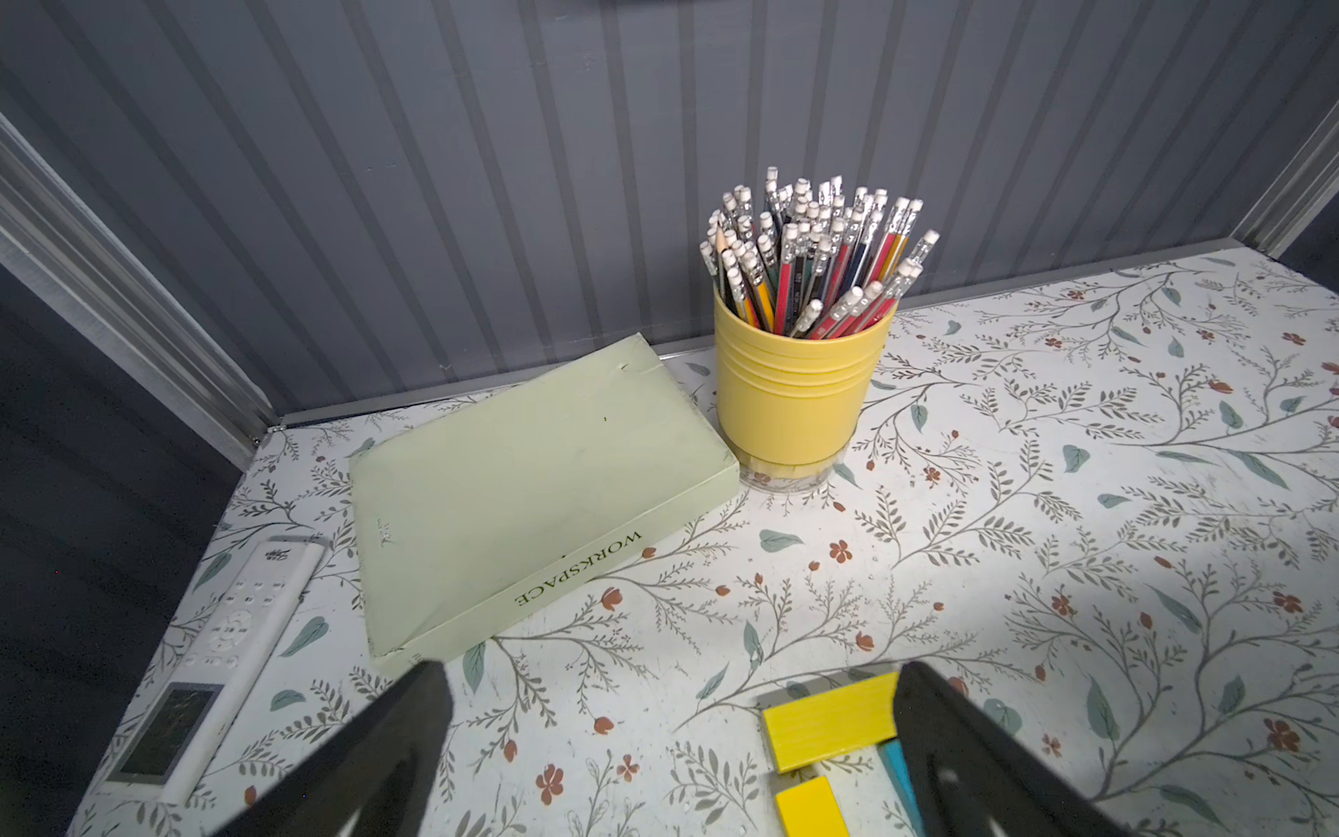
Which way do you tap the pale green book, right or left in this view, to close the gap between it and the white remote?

left

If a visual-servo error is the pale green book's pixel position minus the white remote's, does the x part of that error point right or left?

right

